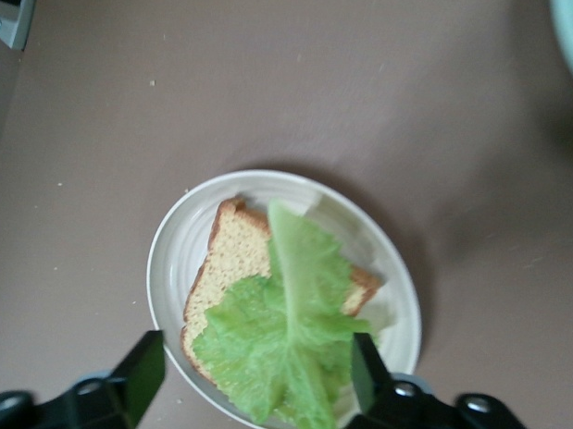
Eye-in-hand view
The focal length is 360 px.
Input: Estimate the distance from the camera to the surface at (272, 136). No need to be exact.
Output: 24 cm
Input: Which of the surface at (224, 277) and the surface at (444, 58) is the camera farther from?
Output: the surface at (224, 277)
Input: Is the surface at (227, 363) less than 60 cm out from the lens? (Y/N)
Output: Y
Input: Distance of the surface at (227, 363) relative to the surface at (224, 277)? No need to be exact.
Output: 6 cm
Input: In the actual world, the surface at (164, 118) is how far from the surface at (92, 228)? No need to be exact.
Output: 13 cm
